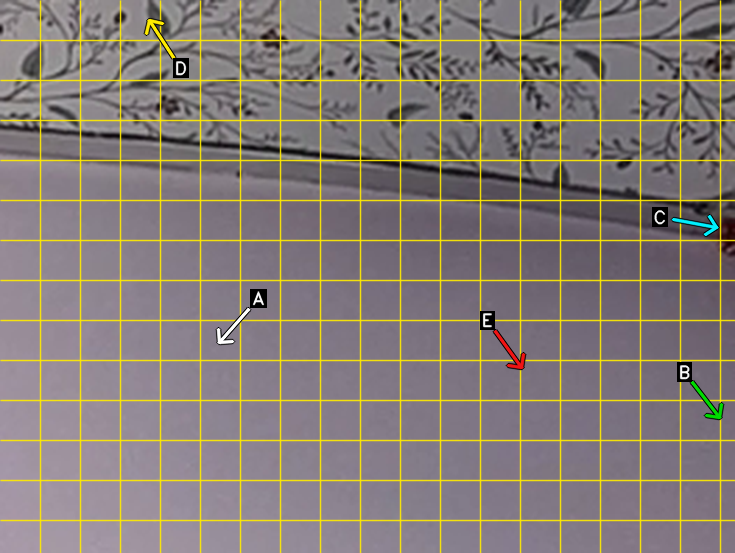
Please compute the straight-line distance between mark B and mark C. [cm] 14.6 centimetres
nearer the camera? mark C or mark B mark B
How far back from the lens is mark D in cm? 55.3 centimetres
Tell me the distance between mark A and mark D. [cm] 20.0 centimetres
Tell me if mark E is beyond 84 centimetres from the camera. nope
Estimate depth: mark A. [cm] 56.3 centimetres
